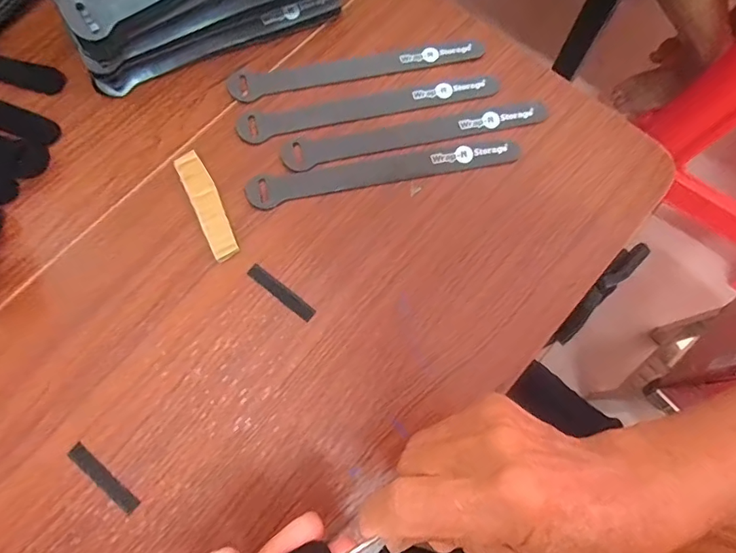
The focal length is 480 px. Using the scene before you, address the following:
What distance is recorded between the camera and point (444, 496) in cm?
18.0

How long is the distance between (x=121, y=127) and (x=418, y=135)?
225 millimetres

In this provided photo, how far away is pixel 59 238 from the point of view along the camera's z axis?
336mm

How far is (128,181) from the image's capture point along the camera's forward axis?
0.348 meters

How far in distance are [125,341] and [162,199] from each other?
0.336 ft

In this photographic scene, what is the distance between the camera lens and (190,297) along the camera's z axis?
32.4 centimetres

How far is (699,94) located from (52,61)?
2.868ft

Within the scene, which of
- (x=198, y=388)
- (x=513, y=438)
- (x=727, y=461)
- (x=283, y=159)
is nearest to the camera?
(x=513, y=438)

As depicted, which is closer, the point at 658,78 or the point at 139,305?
the point at 139,305

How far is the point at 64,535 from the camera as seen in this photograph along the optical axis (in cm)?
28.4

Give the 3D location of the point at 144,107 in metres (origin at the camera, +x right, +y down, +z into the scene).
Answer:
(-0.173, -0.131, 0.368)

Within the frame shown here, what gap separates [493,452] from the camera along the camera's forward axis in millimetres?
185

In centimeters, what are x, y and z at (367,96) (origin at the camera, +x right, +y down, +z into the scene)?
(0.0, -13.8, 36.5)

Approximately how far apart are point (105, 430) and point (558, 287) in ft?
1.009

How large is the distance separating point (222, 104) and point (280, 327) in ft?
0.589

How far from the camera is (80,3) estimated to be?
31.7 cm

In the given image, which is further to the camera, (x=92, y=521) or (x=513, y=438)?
(x=92, y=521)

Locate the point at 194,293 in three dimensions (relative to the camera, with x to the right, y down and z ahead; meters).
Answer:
(-0.118, 0.012, 0.325)

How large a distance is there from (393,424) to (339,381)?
44 mm

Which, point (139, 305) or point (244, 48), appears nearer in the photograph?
point (139, 305)

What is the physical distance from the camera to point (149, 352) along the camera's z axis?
1.030 feet

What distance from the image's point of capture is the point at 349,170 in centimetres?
34.8

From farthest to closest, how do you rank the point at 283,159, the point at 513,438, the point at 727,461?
the point at 283,159 > the point at 727,461 > the point at 513,438
